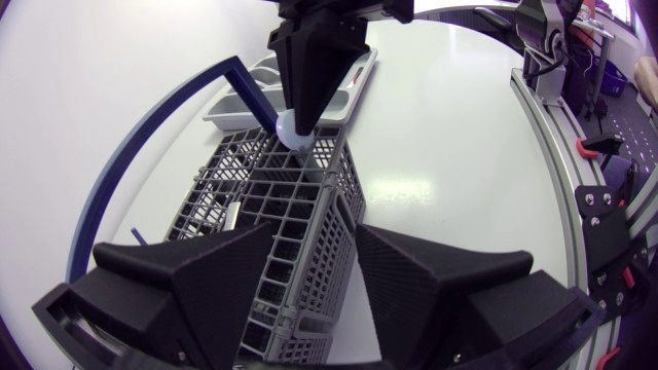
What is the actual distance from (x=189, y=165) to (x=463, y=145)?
545 millimetres

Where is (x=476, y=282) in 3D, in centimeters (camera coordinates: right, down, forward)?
(3.2, 2.4, 3.6)

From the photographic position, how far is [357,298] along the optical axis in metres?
0.206

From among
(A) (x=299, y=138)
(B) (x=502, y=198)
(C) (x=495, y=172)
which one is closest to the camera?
(A) (x=299, y=138)

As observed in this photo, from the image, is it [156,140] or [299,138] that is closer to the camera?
[299,138]

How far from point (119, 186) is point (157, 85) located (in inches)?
12.97

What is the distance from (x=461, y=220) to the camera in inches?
8.61

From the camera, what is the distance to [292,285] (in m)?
0.117

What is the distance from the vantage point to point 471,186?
23.8 centimetres

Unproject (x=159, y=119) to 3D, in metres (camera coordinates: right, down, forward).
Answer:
(-0.087, -0.026, 0.104)

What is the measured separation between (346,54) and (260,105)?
8.4 cm

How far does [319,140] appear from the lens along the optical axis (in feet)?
0.652

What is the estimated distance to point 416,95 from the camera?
0.382 metres

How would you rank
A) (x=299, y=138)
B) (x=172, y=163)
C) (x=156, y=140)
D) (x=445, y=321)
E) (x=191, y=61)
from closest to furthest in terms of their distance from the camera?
1. (x=445, y=321)
2. (x=299, y=138)
3. (x=172, y=163)
4. (x=156, y=140)
5. (x=191, y=61)

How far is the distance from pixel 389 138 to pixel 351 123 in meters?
0.079

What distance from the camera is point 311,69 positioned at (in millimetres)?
144

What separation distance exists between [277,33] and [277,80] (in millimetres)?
424

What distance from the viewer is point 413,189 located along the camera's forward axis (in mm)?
267

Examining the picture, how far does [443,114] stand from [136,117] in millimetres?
761

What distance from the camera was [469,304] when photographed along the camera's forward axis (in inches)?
1.33

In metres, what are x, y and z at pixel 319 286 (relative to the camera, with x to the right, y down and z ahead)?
(0.000, 0.081, 0.145)

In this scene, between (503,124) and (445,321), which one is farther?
(503,124)
